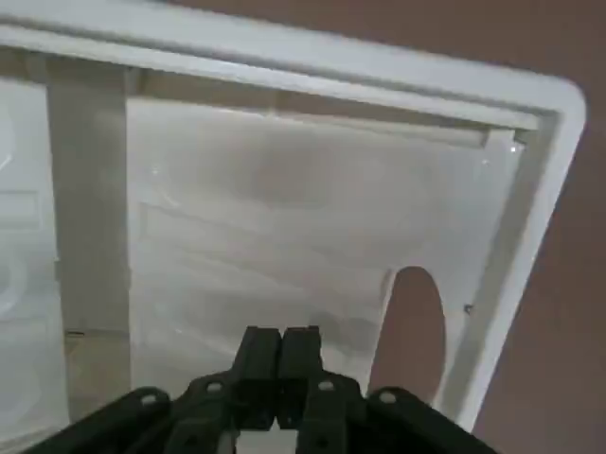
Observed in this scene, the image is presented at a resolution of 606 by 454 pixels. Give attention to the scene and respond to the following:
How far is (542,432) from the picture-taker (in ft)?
1.66

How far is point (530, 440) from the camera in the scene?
1.667 ft

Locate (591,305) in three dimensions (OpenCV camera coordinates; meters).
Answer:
(0.344, 0.090, 0.438)

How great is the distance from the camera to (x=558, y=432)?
50.9 centimetres

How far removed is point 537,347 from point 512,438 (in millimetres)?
152

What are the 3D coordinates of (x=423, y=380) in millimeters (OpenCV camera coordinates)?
(140, 178, 433)

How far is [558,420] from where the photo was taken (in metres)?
0.50

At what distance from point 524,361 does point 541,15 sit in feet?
1.27

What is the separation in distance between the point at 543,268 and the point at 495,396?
0.612 feet

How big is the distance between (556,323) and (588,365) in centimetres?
9.5

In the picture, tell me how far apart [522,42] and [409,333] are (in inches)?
12.03

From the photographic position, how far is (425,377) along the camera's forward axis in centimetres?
43.2

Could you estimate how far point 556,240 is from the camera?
1.313 feet

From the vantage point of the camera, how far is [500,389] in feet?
1.54

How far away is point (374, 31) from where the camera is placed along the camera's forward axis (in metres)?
0.31

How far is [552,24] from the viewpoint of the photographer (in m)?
0.33

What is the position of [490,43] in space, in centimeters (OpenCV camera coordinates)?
(16.6, -16.9, 32.6)
